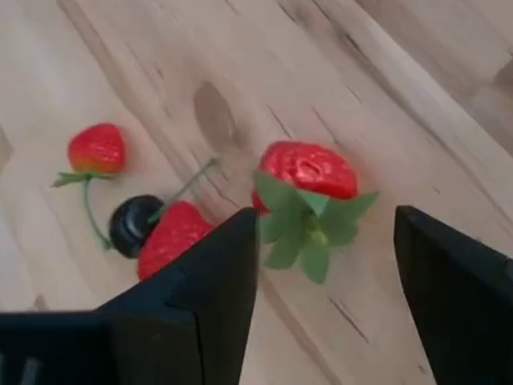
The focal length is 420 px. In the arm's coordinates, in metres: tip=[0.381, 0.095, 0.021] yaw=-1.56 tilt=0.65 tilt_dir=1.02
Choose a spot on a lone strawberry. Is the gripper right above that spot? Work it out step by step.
Lone strawberry: at (304, 171)
Where the gripper would land: (356, 215)
Offset right in the picture ≈ -0.009 m
Offset up in the picture ≈ 0.013 m
Picture right, in the arm's axes = (cos(yaw), sin(yaw)) = (cos(-1.56), sin(-1.56)) = (0.011, -1.000)
Picture up, in the arm's axes = (-sin(yaw), cos(yaw)) = (1.000, 0.011)
Move = offset right × picture right + offset up × picture up = -0.009 × (0.011, -1.000) + 0.013 × (1.000, 0.011) = (0.013, 0.009) m
Goal = tip + move = (0.381, 0.095) + (0.013, 0.009) = (0.394, 0.104) m
Distance to move = √(0.013² + 0.009²) = 0.016 m
Lined up (within 0.02 m)? 0.016 < 0.02, so yes
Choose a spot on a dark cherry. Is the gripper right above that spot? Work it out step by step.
Dark cherry: at (135, 223)
Where the gripper would land: (356, 215)
Offset right in the picture ≈ -0.086 m
Offset up in the picture ≈ -0.010 m
Picture right, in the arm's axes = (cos(yaw), sin(yaw)) = (cos(-1.56), sin(-1.56)) = (0.011, -1.000)
Picture up, in the arm's axes = (-sin(yaw), cos(yaw)) = (1.000, 0.011)
Move = offset right × picture right + offset up × picture up = -0.086 × (0.011, -1.000) + (-0.010) × (1.000, 0.011) = (-0.011, 0.086) m
Goal = tip + move = (0.381, 0.095) + (-0.011, 0.086) = (0.370, 0.181) m
Distance to move = √((-0.011)² + 0.086²) = 0.087 m
Lined up (within 0.02 m)? 0.087 ≥ 0.02, so no
